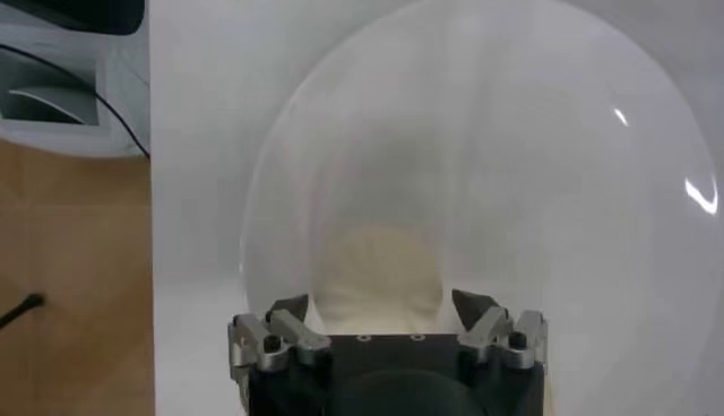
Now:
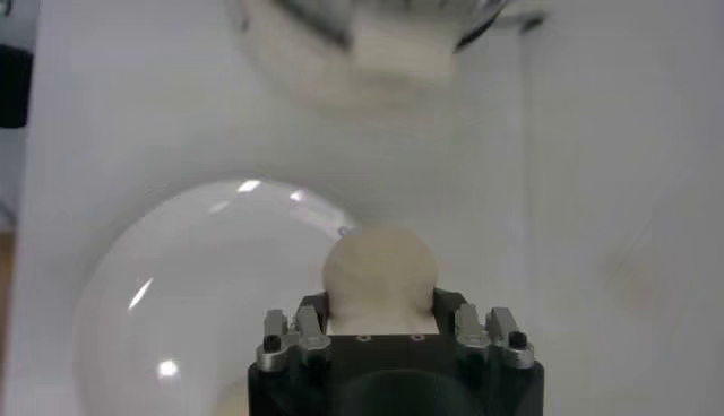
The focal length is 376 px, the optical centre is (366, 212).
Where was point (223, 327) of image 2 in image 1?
[445, 250]
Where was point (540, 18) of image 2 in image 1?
out of view
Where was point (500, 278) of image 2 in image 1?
out of view
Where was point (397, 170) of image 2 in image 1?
out of view
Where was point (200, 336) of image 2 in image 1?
[413, 262]
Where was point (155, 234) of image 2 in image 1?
[348, 94]
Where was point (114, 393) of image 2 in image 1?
hidden
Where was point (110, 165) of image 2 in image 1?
out of view
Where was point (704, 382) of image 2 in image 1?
out of view
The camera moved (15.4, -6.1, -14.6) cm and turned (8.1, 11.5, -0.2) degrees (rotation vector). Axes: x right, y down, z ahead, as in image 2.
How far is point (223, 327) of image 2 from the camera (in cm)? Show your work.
Match in image 1: (445, 250)
Lens distortion: small
Corrected for the turn = (445, 250) rotated by (-8.1, -11.5, 0.2) degrees = (369, 304)
Shift in x = 369 - 223 = 146 px
Pixels from centre = 369 - 366 = 3 px
Depth = (focal length * move right - pixels from centre * move ahead) / shift = (376 * 15.4 - 3 * (-14.6)) / 146 = (5790.4 - (-43.8)) / 146 = 5834.2 / 146 = 40.0 cm
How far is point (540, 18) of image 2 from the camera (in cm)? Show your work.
Match in image 1: out of view, so can't triangulate
Depth by eye ~ 55.9 cm
